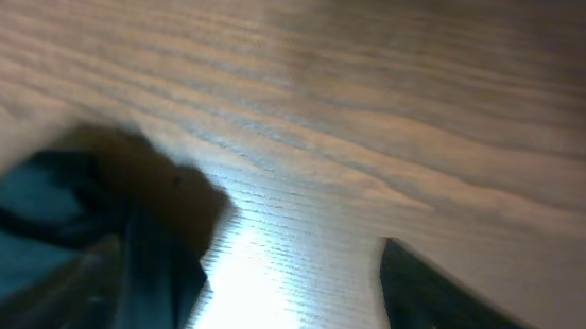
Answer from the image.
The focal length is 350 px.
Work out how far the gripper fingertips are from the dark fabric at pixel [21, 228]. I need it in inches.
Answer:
5.9
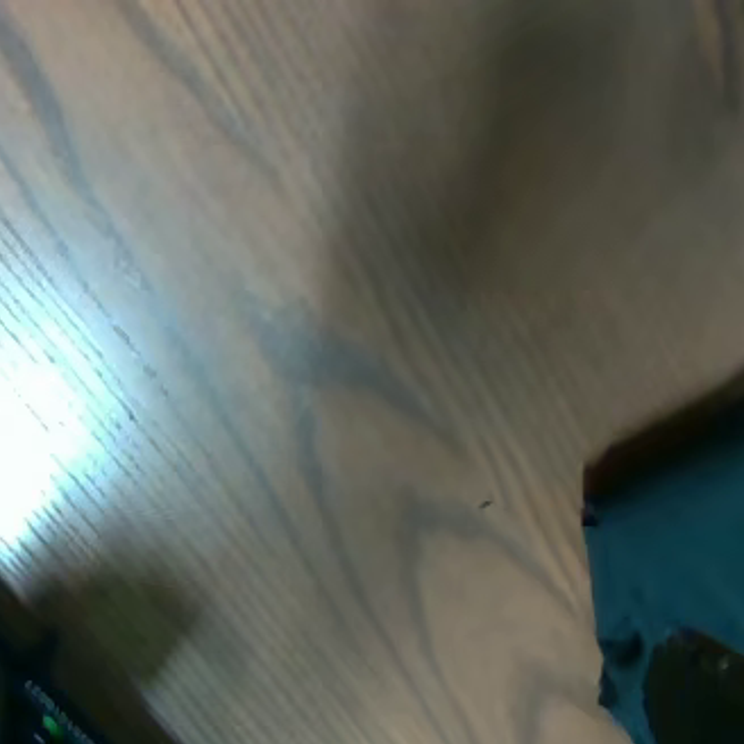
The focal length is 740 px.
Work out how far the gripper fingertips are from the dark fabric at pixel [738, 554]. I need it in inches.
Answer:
11.0
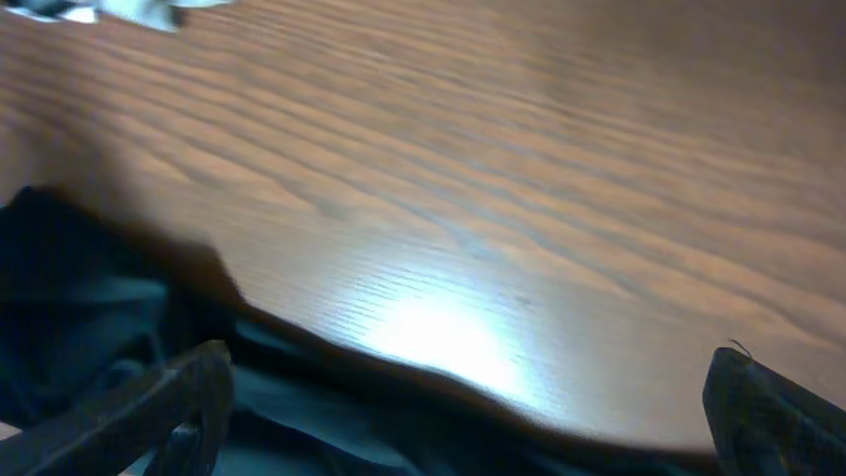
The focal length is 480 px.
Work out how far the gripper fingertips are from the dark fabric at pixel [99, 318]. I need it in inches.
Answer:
11.5
